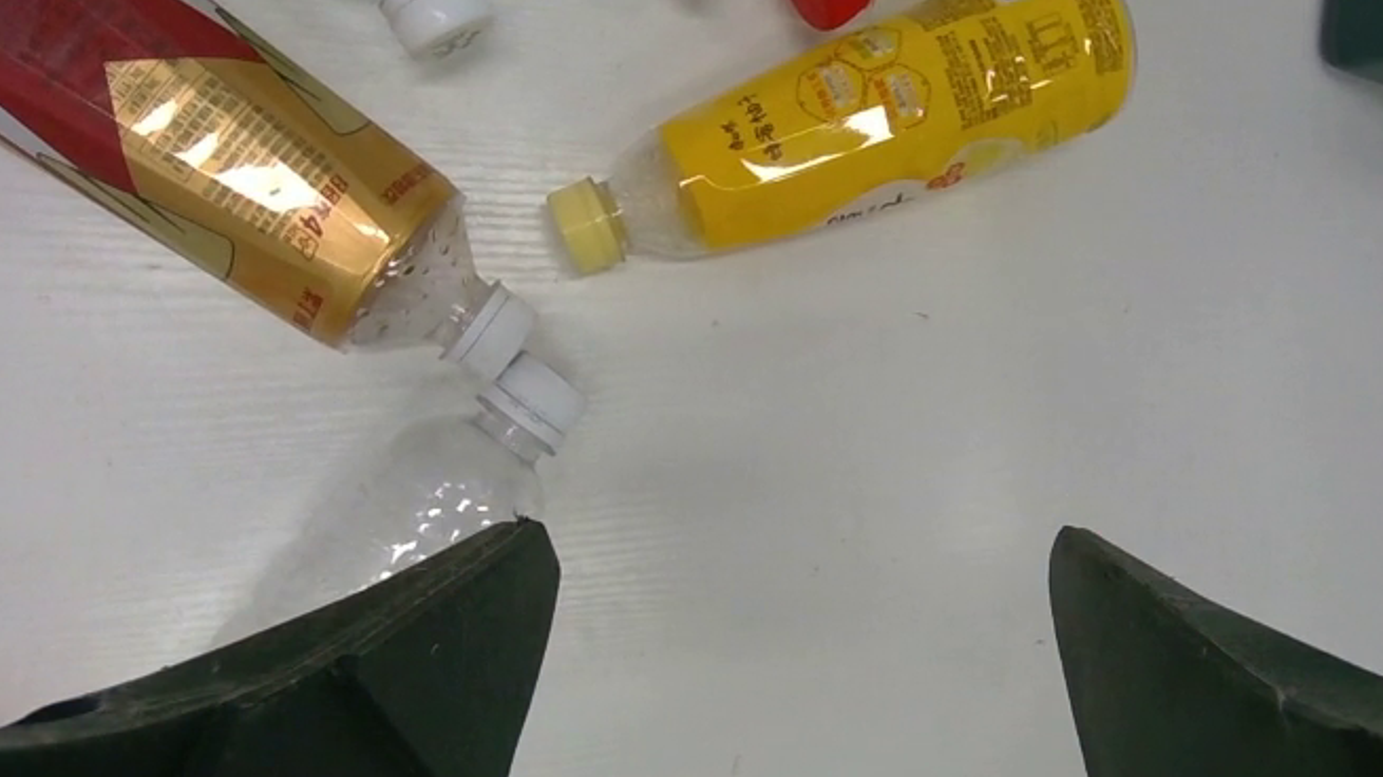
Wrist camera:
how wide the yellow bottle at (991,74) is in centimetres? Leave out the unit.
5.8

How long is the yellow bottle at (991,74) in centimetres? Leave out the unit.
21.6

